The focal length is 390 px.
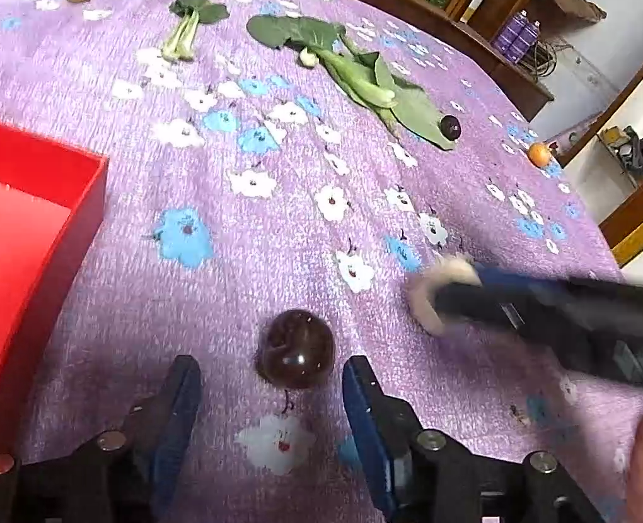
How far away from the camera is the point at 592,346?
0.092 m

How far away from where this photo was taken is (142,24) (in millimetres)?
238

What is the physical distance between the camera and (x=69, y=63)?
17.9 cm

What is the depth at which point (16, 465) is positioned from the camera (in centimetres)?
5.5

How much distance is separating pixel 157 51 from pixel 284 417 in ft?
0.793

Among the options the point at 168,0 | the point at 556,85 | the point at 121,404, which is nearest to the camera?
the point at 121,404

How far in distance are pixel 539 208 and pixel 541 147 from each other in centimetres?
13.4

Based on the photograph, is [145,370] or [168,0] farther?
[168,0]

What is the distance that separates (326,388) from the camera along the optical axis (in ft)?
0.469

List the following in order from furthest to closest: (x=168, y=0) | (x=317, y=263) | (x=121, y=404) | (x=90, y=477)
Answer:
(x=168, y=0) > (x=317, y=263) > (x=121, y=404) > (x=90, y=477)

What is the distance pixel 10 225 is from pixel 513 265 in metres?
0.305

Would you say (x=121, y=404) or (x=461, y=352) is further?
(x=461, y=352)

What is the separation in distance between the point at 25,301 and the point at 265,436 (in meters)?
0.087

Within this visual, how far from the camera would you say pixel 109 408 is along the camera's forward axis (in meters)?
0.102

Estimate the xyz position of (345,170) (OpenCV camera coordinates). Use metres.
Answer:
(0.015, -0.055, 0.229)

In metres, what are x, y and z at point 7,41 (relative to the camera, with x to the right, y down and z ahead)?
(-0.209, -0.156, 0.167)

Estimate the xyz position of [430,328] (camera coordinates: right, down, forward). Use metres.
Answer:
(0.053, 0.032, 0.180)

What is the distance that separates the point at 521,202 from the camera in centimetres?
34.6

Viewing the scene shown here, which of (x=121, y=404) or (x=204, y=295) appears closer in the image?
(x=121, y=404)

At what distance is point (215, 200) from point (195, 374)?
8.7 cm

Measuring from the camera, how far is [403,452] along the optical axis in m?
0.074

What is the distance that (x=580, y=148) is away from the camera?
1142mm

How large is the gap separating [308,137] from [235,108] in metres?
0.048
